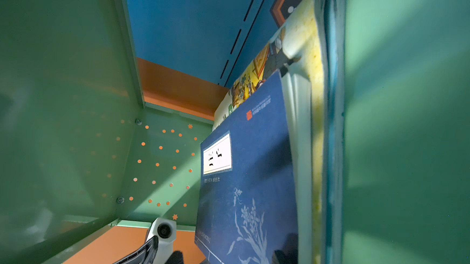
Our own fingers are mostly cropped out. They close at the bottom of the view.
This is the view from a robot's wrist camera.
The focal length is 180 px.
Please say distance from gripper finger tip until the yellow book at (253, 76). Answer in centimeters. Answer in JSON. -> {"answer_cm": 14.9}
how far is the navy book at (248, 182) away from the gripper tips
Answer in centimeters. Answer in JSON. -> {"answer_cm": 5.4}
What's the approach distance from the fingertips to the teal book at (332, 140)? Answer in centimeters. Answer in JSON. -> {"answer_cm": 2.6}
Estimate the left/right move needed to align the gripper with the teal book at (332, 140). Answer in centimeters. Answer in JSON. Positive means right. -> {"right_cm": 5.6}
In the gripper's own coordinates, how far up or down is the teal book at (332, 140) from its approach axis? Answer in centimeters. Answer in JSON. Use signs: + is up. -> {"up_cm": 5.2}
